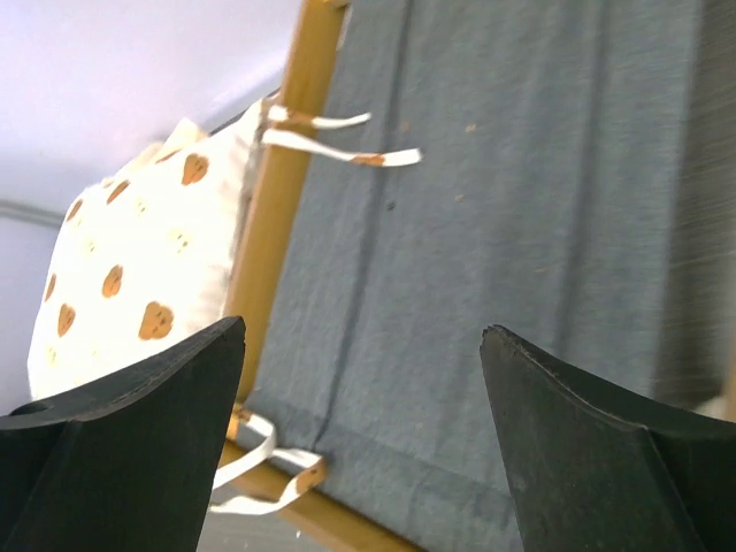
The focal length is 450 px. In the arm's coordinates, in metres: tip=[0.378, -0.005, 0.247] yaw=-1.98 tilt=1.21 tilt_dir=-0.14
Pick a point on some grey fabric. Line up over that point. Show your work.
Grey fabric: pixel (495, 207)
Going straight down, the gripper lands at: (514, 356)
Gap right in the picture ≈ -0.005 m
Gap up in the picture ≈ 0.098 m
Picture right, in the arm's axes = (cos(yaw), sin(yaw)) = (cos(-1.98), sin(-1.98)) = (-0.398, -0.917)
Picture up, in the arm's axes = (-sin(yaw), cos(yaw)) = (0.917, -0.398)
Move = gap right × picture right + gap up × picture up = -0.005 × (-0.398, -0.917) + 0.098 × (0.917, -0.398) = (0.092, -0.034) m
Goal = tip + move = (0.378, -0.005) + (0.092, -0.034) = (0.470, -0.039) m
Length of the move = √(0.092² + (-0.034)²) = 0.098 m
Already lined up (within 0.02 m)? 0.098 ≥ 0.02, so no
